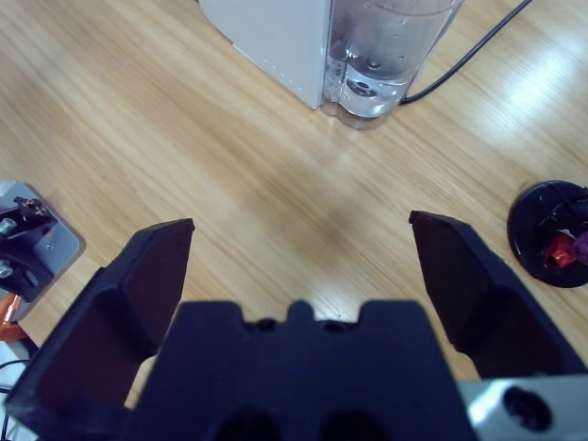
**Next, the distance between the surface at (x=34, y=57) and the surface at (x=73, y=18). (in centimeters) Use a full sentence.**
The direct distance between the surface at (x=34, y=57) and the surface at (x=73, y=18) works out to 6.7 cm.

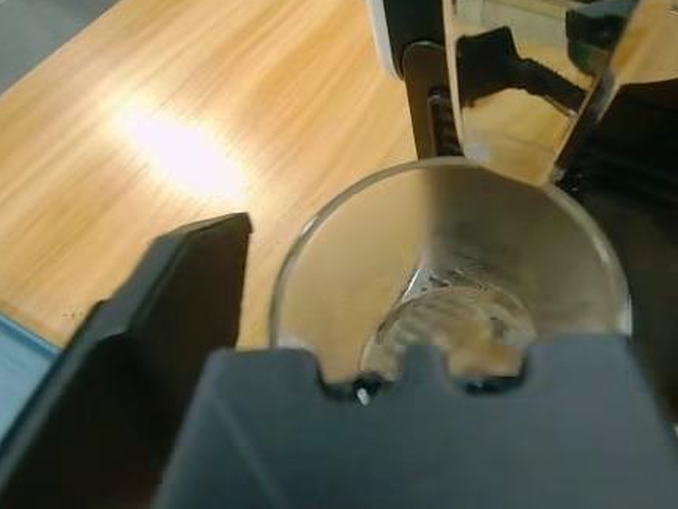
**Next, the distance between the surface at (x=328, y=107) and the surface at (x=265, y=147). (in centimeters) Use a full sentence.**
The direct distance between the surface at (x=328, y=107) and the surface at (x=265, y=147) works out to 4.4 cm.

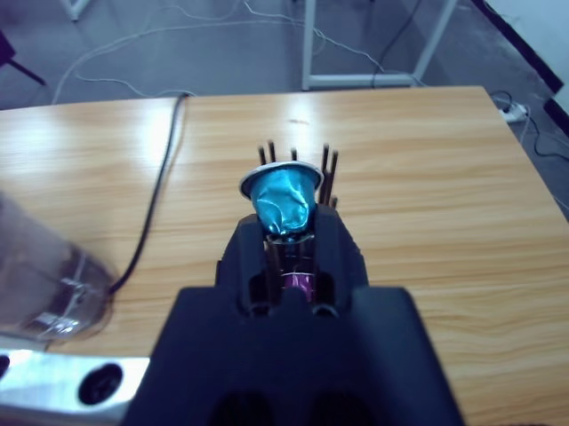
**Next, the distance between the surface at (x=272, y=68) and the teal capsule seen at (x=282, y=200). (in centimeters) Use a full sentence.**
The direct distance between the surface at (x=272, y=68) and the teal capsule seen at (x=282, y=200) works out to 198.7 cm.

